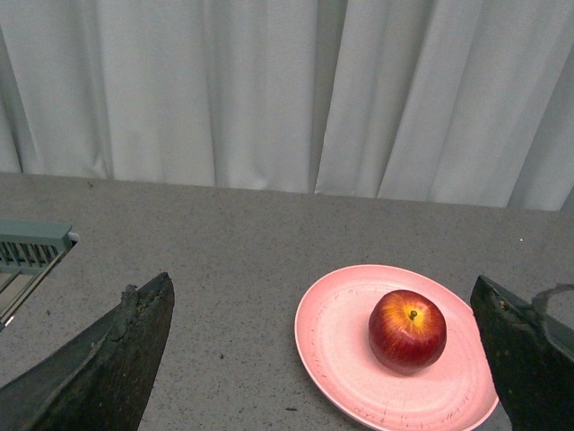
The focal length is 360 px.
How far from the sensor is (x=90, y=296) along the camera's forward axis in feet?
1.521

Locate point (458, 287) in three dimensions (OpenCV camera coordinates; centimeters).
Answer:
(25.2, 9.7, 52.1)

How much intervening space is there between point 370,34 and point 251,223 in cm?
36.0

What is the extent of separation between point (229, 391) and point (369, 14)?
0.553 m

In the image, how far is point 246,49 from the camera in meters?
0.585

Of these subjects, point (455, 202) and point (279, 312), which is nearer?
point (279, 312)

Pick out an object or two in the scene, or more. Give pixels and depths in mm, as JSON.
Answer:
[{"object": "grey ribbed fixture", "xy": [31, 247], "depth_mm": 569}, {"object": "plate", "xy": [336, 351], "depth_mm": 405}]

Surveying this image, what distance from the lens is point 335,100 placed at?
61.3 centimetres

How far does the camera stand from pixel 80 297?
0.462 meters

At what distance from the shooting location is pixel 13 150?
70.8 cm

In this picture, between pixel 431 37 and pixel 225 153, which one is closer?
pixel 431 37

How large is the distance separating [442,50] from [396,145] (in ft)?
0.550

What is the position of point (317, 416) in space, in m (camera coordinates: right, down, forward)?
(0.031, 0.191, 0.349)

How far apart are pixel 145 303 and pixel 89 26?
2.205ft

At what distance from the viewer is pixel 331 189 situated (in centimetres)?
71.9

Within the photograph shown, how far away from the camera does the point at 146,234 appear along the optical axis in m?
0.579

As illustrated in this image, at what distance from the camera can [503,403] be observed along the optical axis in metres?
0.088

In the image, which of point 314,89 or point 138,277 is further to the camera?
point 314,89
